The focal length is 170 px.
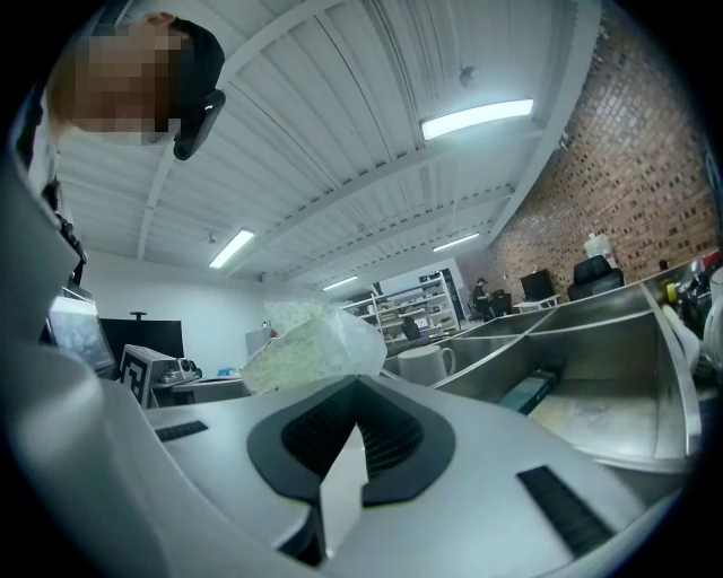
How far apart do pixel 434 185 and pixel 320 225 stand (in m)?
1.78

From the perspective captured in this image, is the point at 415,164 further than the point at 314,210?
No

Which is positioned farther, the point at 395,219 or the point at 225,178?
the point at 395,219

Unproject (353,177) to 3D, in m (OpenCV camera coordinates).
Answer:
(-0.107, -1.281, 1.803)

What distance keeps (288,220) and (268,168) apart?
2.859ft

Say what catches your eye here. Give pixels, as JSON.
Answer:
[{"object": "flat dark box", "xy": [529, 393]}, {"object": "tissue pack", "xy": [305, 344]}]

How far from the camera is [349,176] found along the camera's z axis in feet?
5.80

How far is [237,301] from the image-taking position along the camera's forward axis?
297.9 centimetres

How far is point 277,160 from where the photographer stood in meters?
1.32

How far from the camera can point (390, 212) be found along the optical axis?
2.59 meters

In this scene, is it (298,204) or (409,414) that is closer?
(409,414)

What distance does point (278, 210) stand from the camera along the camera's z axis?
1993mm

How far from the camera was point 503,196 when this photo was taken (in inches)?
88.08

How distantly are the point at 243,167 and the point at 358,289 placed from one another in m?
3.35

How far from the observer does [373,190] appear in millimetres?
2032

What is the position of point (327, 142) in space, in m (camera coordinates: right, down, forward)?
(-0.326, -1.341, 1.292)

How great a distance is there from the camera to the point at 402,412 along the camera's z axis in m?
0.07

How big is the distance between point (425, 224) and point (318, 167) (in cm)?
202.8
